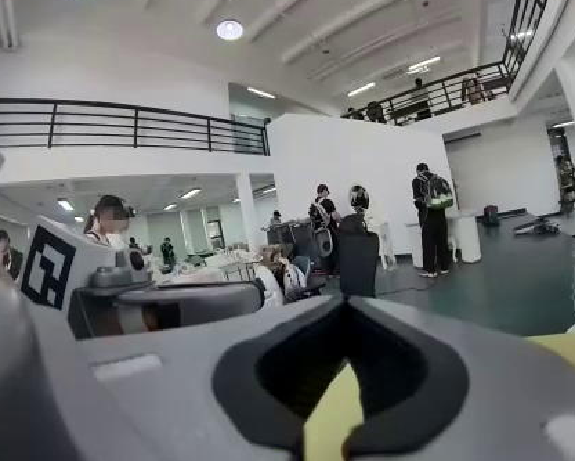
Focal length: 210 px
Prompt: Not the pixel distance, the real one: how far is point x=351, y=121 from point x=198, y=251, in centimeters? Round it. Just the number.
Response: 763

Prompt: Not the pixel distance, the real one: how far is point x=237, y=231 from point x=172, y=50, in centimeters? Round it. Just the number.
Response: 699

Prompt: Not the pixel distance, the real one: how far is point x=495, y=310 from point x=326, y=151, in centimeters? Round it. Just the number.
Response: 362

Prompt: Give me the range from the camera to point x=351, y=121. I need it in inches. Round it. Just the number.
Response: 130

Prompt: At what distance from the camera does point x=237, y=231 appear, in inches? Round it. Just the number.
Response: 369

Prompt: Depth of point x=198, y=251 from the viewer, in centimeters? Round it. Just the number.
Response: 862

